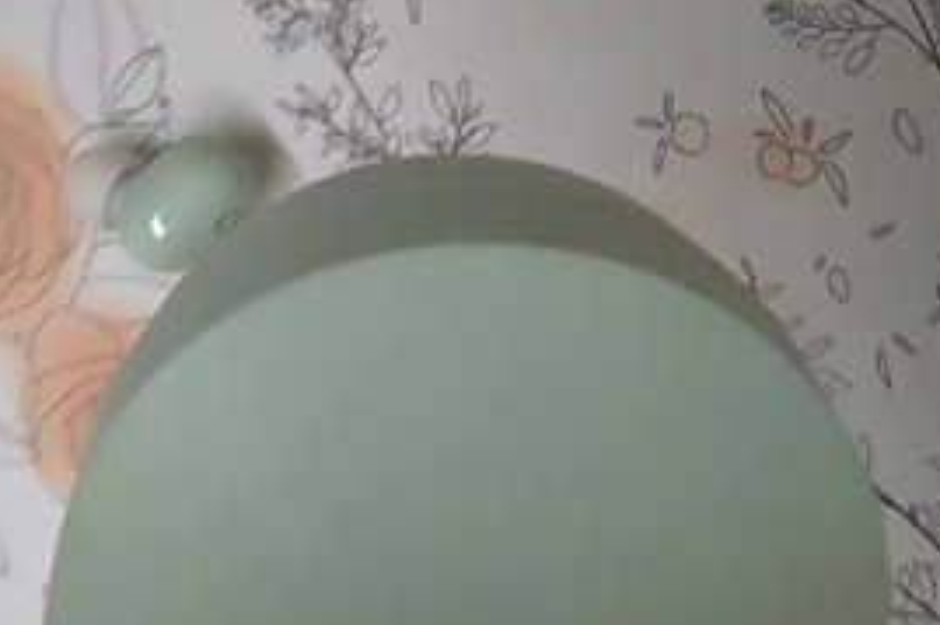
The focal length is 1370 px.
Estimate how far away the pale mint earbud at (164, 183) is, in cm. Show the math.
True size ~ 1.9 cm
Edges: (117, 231), (211, 137)
Size in pixels = sqrt((211 - 117)**2 + (231 - 137)**2) = 133 px
Depth = focal length * true size / size in pixels = 1370 * 1.9 / 133 = 19.6 cm
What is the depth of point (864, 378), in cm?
19.9
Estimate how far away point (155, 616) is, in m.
0.061
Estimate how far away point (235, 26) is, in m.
0.200
